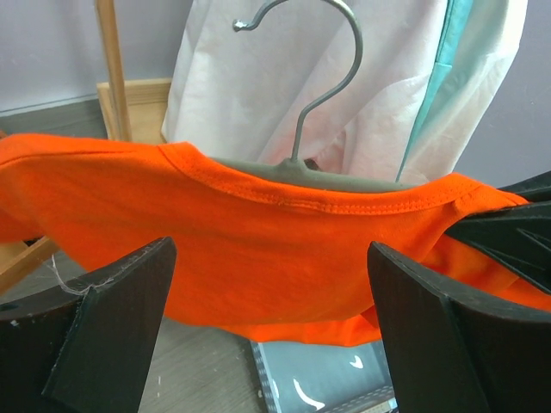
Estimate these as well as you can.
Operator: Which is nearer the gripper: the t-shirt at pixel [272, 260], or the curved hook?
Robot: The t-shirt
